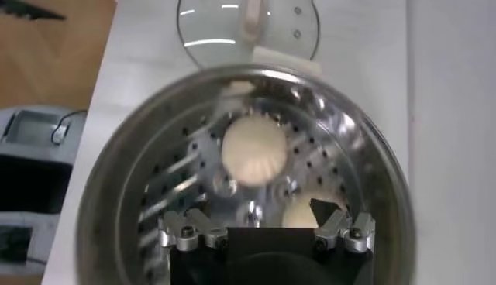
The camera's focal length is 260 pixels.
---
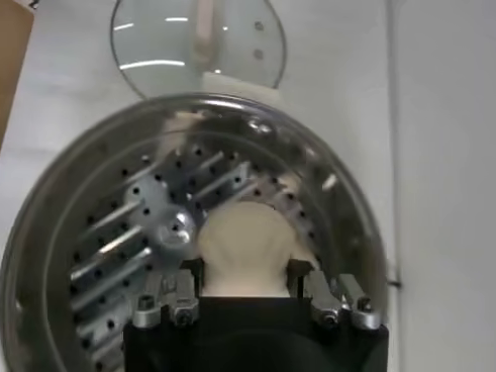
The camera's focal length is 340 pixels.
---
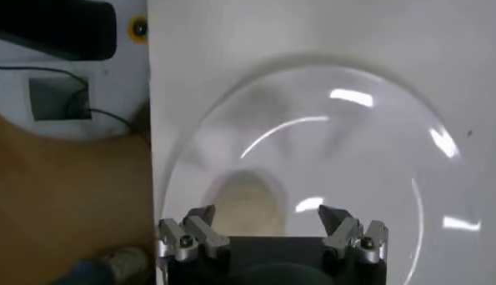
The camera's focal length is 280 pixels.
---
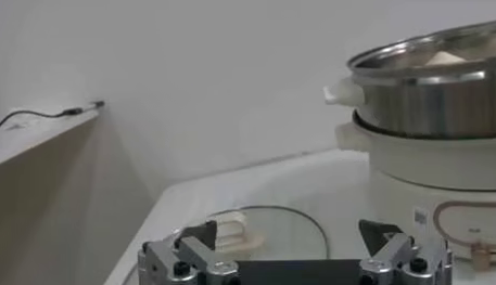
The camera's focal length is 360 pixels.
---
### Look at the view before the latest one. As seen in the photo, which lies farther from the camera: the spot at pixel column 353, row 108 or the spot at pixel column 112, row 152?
I'd go with the spot at pixel column 112, row 152.

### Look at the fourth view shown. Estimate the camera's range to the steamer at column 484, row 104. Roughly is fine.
Roughly 30 cm from the viewpoint.

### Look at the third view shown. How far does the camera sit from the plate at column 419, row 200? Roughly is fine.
29 cm.

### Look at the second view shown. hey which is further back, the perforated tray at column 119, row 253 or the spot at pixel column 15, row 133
It's the spot at pixel column 15, row 133.

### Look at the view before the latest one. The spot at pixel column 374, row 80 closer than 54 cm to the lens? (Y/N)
Y

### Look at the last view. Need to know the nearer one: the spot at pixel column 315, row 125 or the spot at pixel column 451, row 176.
It's the spot at pixel column 451, row 176.

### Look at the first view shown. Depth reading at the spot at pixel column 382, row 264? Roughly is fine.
Looks like 24 cm.

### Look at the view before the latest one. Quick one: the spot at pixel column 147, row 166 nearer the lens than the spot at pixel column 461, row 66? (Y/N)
N

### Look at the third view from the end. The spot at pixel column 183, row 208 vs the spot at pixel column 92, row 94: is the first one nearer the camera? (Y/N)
Y

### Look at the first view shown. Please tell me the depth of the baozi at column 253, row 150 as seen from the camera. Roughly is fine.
Approximately 27 cm.

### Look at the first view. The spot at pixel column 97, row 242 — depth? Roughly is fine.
It's 22 cm away.

